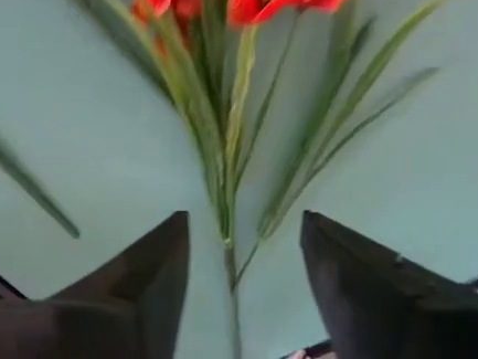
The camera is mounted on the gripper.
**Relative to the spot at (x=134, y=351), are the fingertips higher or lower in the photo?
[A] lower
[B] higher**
B

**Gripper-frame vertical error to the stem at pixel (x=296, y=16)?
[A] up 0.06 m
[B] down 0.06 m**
A

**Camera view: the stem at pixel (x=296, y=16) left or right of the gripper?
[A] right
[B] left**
A

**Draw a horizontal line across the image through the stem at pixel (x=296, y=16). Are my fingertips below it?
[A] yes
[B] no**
A

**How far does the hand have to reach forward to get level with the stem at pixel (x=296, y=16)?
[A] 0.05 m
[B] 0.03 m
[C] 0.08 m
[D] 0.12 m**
C

